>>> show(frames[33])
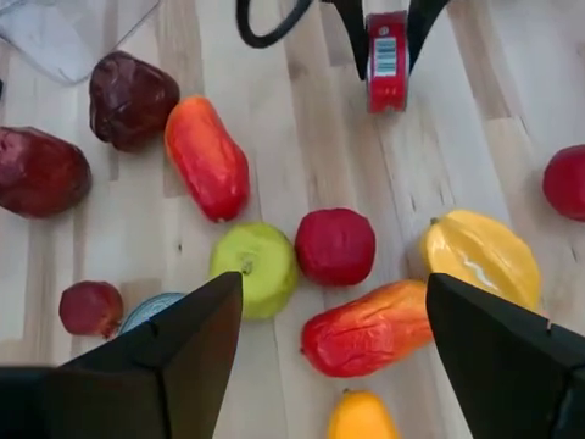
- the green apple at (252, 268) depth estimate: 0.288 m
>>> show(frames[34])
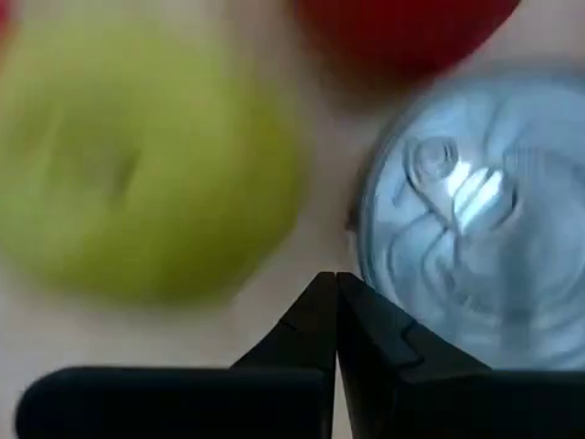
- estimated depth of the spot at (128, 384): 0.035 m
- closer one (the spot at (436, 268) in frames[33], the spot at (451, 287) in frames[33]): the spot at (451, 287) in frames[33]
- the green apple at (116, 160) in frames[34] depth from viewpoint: 0.069 m
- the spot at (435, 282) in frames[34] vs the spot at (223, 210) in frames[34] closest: the spot at (223, 210) in frames[34]
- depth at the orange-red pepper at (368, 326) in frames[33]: 0.279 m
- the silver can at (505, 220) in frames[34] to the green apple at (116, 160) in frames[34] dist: 0.104 m
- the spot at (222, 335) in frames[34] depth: 0.133 m
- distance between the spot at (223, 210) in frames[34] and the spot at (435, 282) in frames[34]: 0.071 m
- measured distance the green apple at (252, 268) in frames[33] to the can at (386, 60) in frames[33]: 0.191 m
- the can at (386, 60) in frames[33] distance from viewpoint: 0.308 m
